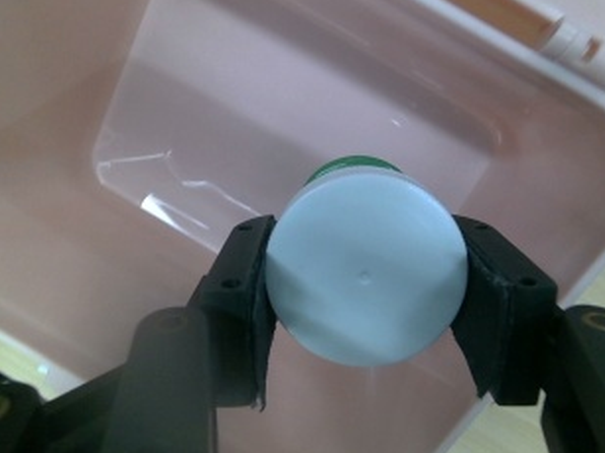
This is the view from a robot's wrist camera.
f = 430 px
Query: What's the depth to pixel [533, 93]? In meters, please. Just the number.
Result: 0.119
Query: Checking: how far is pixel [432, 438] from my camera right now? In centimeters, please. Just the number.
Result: 13.6
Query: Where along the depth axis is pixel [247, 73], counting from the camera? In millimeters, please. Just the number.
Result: 236
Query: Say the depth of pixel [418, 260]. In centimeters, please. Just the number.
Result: 8.4
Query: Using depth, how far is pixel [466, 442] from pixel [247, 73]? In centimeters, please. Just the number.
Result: 26.5
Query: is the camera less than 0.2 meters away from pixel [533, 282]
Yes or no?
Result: yes
